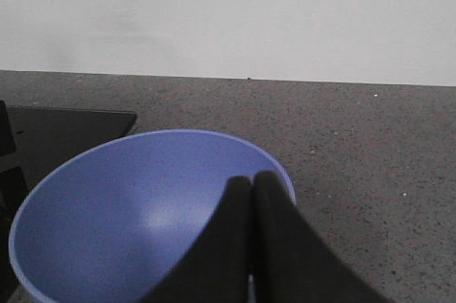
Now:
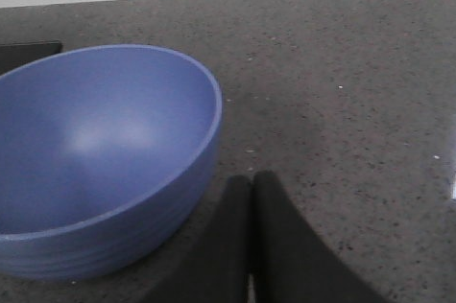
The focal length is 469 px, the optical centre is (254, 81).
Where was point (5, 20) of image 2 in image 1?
[85, 86]
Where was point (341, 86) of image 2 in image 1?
[405, 194]
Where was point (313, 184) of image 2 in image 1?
hidden
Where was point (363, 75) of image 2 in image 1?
[427, 184]
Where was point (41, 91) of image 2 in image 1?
[124, 166]
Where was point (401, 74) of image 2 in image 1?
out of view
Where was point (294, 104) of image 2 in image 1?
[356, 206]
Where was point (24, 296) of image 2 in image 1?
out of view
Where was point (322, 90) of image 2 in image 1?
[385, 195]
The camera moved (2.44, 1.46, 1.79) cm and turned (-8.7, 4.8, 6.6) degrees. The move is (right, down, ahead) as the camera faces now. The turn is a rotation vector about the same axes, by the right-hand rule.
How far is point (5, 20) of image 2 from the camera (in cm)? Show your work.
Match in image 1: (85, 86)
Lens distortion: small
Without the rotation = (85, 86) rotated by (8.7, -4.8, -6.6) degrees = (35, 36)
Disparity in x = 35 - 5 = 30 px
Pixels from centre = 35 - 254 = -219 px
Depth = (focal length * move right - pixels from centre * move ahead) / disparity = (469 * 2.44 - (-219) * 1.79) / 30 = (1144.36 - (-392.01)) / 30 = 1536.37 / 30 = 51.2 cm
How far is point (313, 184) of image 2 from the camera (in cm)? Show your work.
Match in image 1: hidden, so can't triangulate
Estimated depth ~ 28.8 cm
